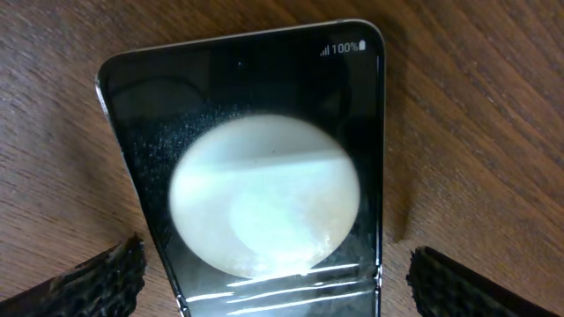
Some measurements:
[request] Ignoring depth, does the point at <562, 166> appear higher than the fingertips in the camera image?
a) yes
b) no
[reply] a
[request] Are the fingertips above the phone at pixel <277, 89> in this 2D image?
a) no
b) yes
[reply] a
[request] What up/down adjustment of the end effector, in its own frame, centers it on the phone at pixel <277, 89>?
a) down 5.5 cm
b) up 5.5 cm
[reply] b
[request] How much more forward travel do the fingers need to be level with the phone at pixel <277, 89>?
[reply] 0.6 cm
